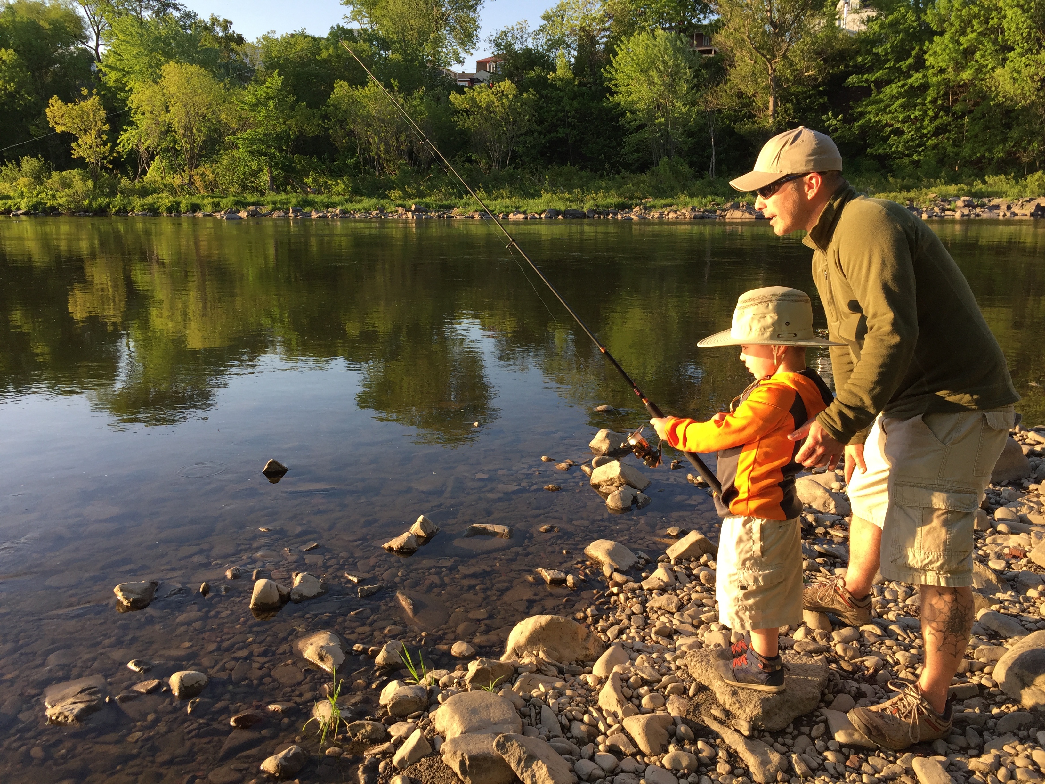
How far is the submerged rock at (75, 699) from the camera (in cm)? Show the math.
Endpoints: (44, 705), (107, 690)
Actual size ≈ 23.4 cm
Size in pixels = √((107 - 44)² + (705 - 690)²) = 65 px
Focal length ≈ 790 px
Distance from the camera = focal length · actual size / size in pixels = 790 · 23.4 / 65 = 284.4 cm
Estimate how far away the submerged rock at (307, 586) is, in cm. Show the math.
Endpoints: (290, 589), (326, 589)
Actual size ≈ 16.4 cm
Size in pixels = 326 - 290 = 36 px
Distance from the camera = focal length · actual size / size in pixels = 790 · 16.4 / 36 = 359.9 cm
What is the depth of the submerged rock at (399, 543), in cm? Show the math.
Endpoints: (389, 552), (419, 537)
Actual size ≈ 17.3 cm
Size in pixels = √((419 - 389)² + (552 - 537)²) = 34 px
Distance from the camera = focal length · actual size / size in pixels = 790 · 17.3 / 34 = 402.0 cm
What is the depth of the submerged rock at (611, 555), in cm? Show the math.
Endpoints: (586, 547), (637, 562)
Actual size ≈ 26.2 cm
Size in pixels = √((637 - 586)² + (562 - 547)²) = 53 px
Distance from the camera = focal length · actual size / size in pixels = 790 · 26.2 / 53 = 390.5 cm
